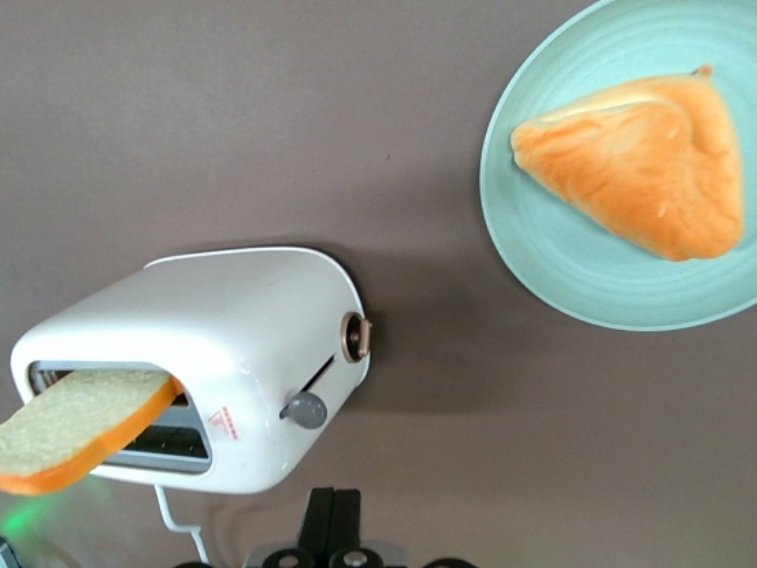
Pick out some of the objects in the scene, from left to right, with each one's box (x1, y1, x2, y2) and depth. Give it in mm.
- white toaster: [11, 246, 370, 493]; 317 mm
- bread slice: [511, 66, 745, 261]; 285 mm

